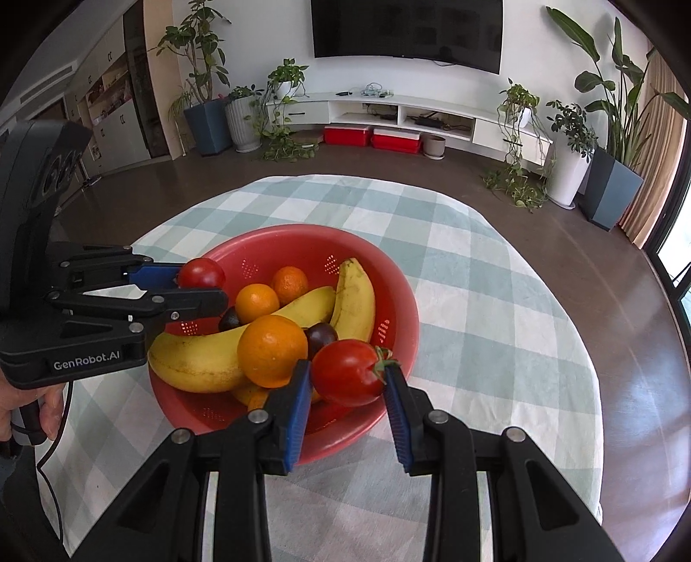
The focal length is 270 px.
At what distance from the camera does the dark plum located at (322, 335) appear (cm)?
That's 15.6 centimetres.
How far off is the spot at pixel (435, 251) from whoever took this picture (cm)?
Maybe 28.7 centimetres.
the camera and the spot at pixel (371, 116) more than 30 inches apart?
Yes.
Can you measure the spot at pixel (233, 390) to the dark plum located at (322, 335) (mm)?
74 millimetres
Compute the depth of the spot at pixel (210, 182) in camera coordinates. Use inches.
It's roughly 63.1 inches from the lens.
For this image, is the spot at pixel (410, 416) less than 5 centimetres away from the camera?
No.
